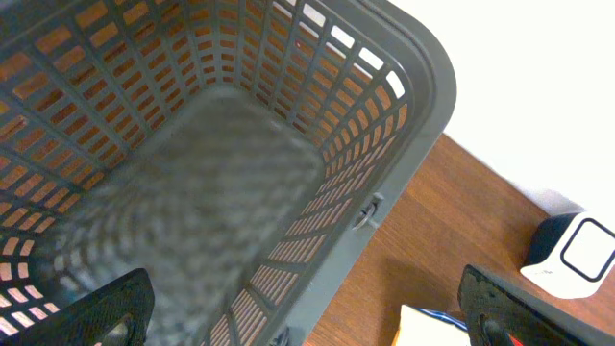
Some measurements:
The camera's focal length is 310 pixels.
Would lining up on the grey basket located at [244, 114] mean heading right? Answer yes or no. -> no
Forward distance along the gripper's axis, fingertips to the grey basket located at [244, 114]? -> about 40.6 centimetres
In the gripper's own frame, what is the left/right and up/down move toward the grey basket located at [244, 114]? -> left 10.0 centimetres; down 6.0 centimetres
